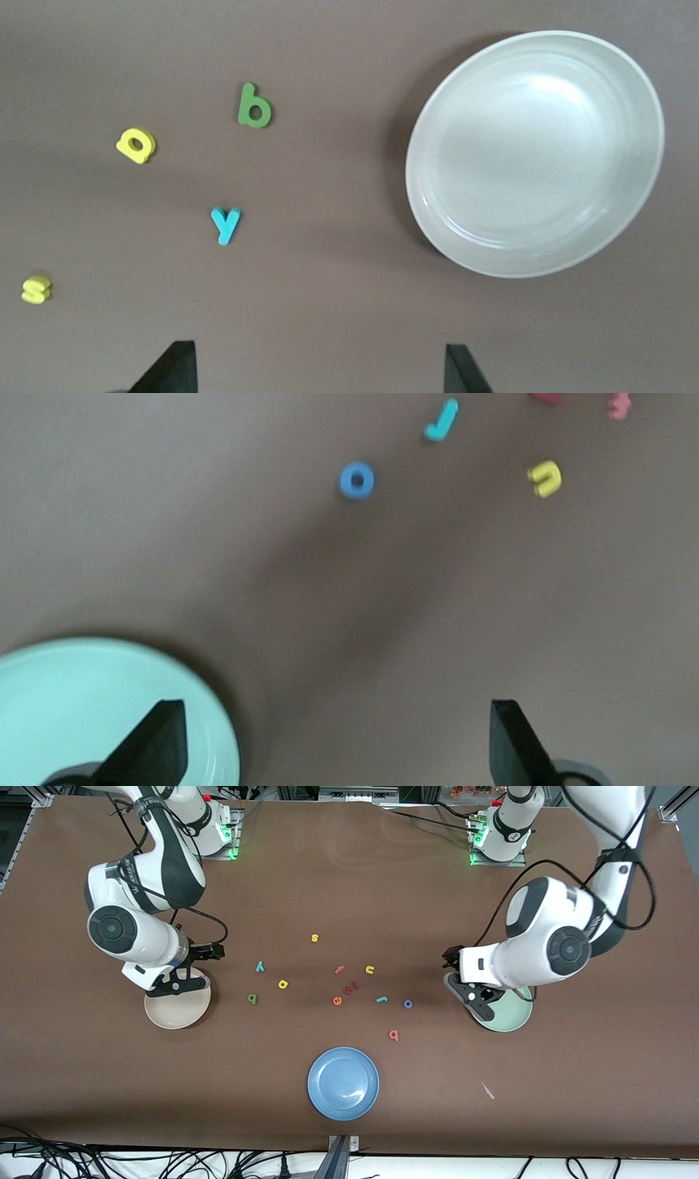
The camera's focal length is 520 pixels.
Prompt: vertical gripper-frame offset to the green plate near [21, 723] in mm? Number only. Use signs: + is up.
Response: -90

Prompt: How far does the arm still need to advance before the fingertips are even with the green plate near [21, 723] in mm? Number only.
Response: 165

Prompt: Does the green plate near [21, 723] appear on the left or right relative to the tool tip?
Response: left

